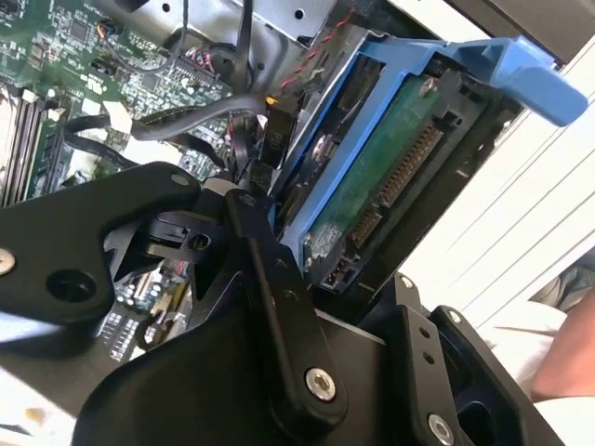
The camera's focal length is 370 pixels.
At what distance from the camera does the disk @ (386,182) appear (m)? Somewhere near 0.106 meters.
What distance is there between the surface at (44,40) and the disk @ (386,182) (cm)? Roughly 30.6 centimeters in a straight line.
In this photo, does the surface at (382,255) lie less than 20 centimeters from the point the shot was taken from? yes
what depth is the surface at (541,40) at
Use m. About 0.143 meters from the camera.
